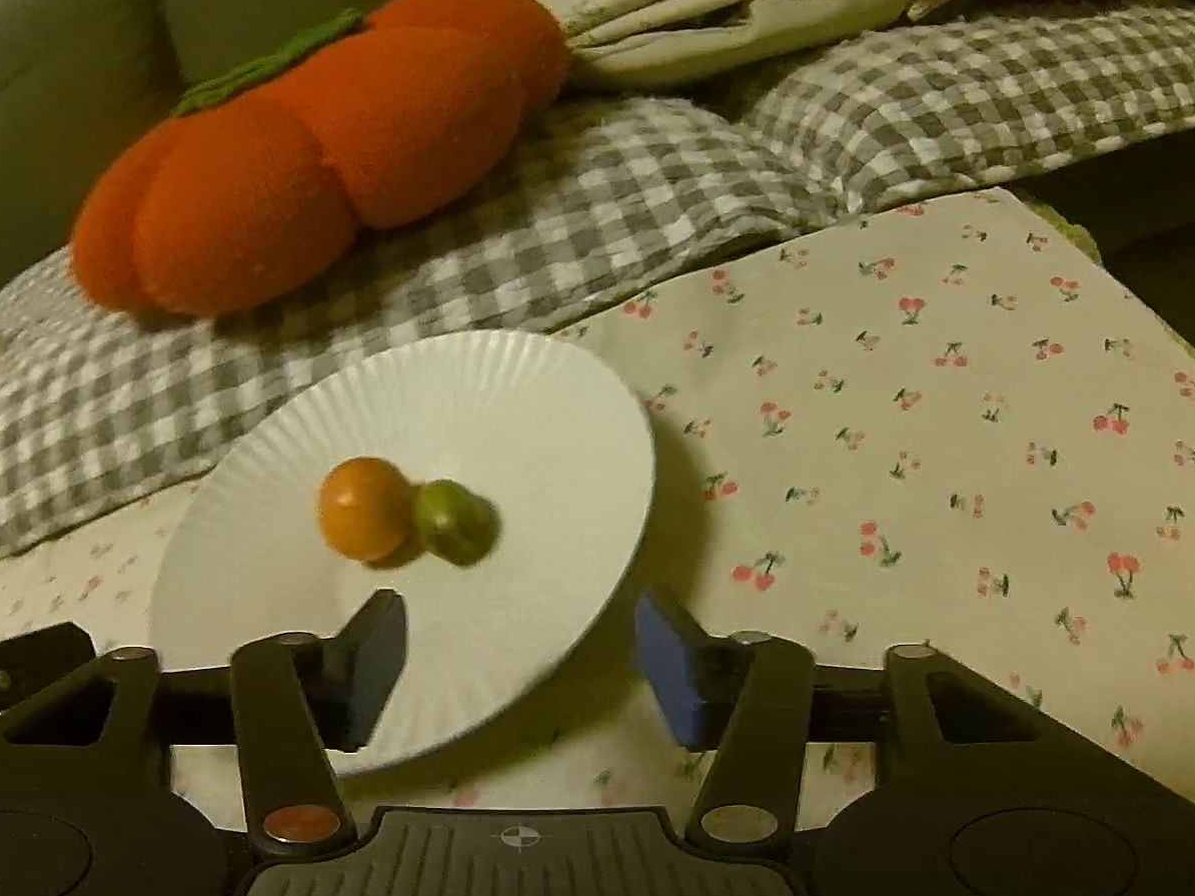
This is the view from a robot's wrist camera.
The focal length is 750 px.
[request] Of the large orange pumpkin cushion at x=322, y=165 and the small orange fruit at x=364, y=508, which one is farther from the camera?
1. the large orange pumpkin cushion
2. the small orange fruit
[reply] 1.
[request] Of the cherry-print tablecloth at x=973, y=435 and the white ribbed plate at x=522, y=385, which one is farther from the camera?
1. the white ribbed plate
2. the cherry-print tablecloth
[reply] 1.
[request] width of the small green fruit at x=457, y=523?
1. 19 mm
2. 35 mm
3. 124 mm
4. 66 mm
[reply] 2.
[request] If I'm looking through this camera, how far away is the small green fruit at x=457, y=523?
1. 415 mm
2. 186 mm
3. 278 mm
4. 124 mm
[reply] 3.
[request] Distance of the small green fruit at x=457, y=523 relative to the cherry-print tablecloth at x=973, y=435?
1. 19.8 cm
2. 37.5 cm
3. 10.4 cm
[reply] 1.
